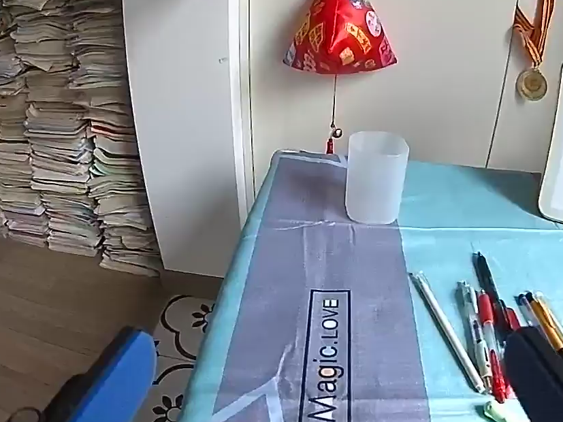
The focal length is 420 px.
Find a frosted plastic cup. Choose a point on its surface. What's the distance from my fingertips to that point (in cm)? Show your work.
Where the fingertips would meet: at (334, 319), depth ~ 13.1 cm
Frosted plastic cup: at (361, 201), depth ~ 49.8 cm
Ahead = object depth - fingertip depth = 49.8 - 13.1 = 36.7 cm
Right of the fingertips ~ 3.1 cm
Down from the fingertips ~ -4.6 cm
Distance = sqrt(ahead**2 + right**2 + down**2) = sqrt(36.7**2 + 3.1**2 + (-4.6)**2) = 37.1 cm
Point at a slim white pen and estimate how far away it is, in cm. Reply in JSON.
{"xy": [418, 278], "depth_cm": 43.1}
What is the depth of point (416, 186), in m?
0.594
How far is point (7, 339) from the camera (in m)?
0.853
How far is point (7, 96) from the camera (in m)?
0.914
